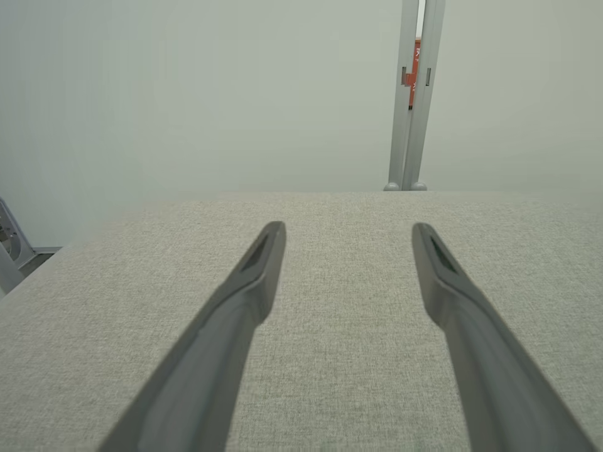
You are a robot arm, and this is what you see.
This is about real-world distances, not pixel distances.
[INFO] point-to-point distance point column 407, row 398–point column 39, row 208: 38.7 in.
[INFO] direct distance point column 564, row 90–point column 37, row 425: 36.7 in.
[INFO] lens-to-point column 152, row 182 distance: 30.5 in.
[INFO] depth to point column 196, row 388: 2.4 in.
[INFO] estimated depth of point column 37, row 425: 7.7 in.
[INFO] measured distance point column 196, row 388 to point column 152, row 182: 31.5 in.
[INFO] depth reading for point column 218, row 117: 26.7 in.
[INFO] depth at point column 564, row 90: 22.9 in.
